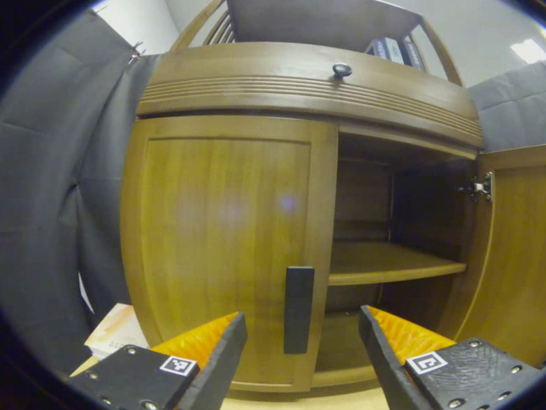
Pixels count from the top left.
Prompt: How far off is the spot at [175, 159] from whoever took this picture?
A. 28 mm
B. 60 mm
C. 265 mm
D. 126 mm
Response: C.

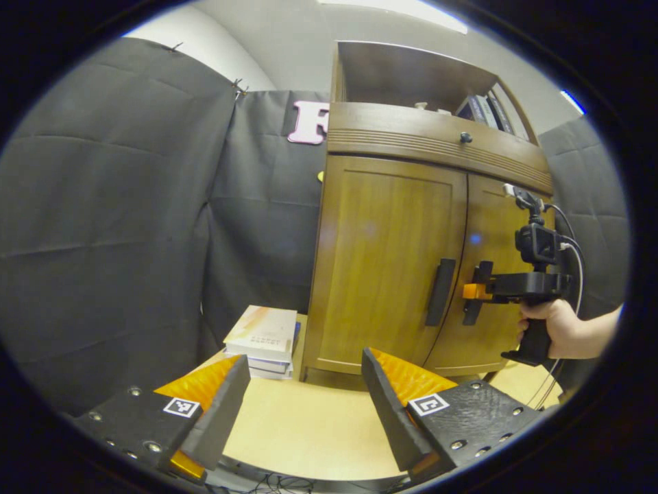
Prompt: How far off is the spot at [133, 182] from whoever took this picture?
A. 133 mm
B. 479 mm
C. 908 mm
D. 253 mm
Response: B.

